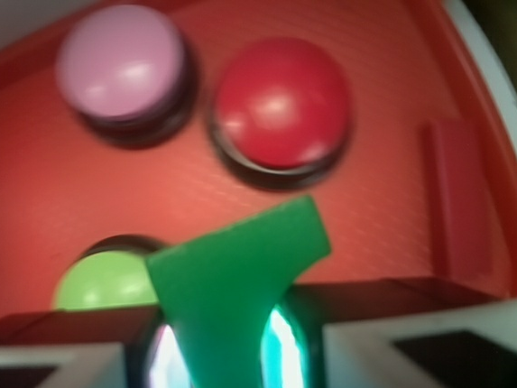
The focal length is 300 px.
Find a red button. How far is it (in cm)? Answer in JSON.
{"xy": [281, 108], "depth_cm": 14.8}
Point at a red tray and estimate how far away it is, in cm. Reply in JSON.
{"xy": [41, 189], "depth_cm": 19.8}
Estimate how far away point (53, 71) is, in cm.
20.0
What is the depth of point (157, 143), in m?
0.191
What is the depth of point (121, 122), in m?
0.169
